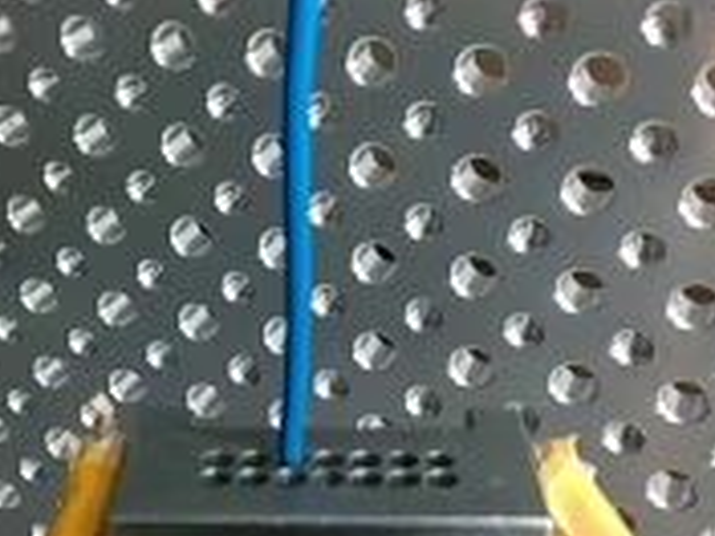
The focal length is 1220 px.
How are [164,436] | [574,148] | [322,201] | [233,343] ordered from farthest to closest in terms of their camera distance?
1. [233,343]
2. [322,201]
3. [574,148]
4. [164,436]

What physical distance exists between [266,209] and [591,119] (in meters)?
0.067

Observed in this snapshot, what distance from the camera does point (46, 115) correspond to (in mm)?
250

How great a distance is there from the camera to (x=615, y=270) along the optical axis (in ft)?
0.730

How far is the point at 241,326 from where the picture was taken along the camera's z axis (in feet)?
0.844

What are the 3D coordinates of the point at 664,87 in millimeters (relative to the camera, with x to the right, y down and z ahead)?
(51, -30, 206)

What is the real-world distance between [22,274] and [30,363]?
24 millimetres

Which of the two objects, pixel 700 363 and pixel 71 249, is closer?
pixel 700 363

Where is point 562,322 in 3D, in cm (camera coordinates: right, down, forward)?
(3.8, 1.0, 23.1)

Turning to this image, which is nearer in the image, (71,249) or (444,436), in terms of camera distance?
(444,436)

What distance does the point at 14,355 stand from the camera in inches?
11.14

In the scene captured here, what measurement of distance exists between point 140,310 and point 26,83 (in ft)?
0.175

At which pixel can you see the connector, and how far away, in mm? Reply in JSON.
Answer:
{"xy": [327, 505], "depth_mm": 122}

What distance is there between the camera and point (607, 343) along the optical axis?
23.0 centimetres

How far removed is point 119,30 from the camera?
23.6cm

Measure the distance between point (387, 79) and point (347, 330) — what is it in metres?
0.054

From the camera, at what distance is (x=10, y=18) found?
9.57 inches

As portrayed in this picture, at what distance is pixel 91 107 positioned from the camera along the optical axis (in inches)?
9.68
